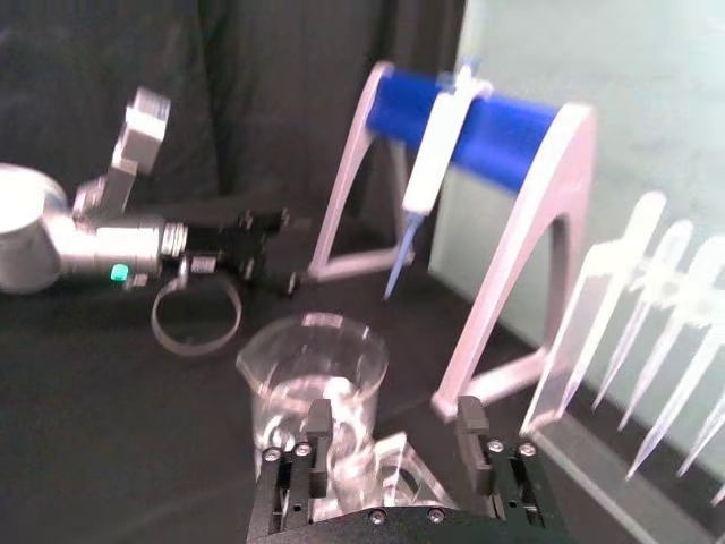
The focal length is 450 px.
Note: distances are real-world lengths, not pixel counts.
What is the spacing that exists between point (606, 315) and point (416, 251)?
68.6 cm

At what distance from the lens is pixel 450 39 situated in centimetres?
85.9

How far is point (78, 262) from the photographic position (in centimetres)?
38.7

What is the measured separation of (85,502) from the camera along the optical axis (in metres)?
0.32

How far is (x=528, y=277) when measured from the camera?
87.5cm

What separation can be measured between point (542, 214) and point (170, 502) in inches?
13.72

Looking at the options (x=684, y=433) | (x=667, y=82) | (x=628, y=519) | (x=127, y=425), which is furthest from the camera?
(x=684, y=433)

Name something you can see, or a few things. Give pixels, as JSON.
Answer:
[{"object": "beaker", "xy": [312, 375]}]

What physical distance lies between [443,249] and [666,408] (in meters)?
0.76

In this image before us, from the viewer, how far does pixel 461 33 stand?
0.86 metres

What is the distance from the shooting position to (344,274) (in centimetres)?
63.1

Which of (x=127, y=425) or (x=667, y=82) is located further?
(x=667, y=82)

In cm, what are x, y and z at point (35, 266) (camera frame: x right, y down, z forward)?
(-28.5, -0.5, 38.7)

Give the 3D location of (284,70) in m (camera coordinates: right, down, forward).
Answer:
(-0.139, -0.366, 0.805)

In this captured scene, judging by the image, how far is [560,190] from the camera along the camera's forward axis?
0.34 metres

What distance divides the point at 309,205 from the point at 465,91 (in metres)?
0.51

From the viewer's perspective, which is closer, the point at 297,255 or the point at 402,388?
the point at 402,388

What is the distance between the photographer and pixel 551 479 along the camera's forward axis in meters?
0.36
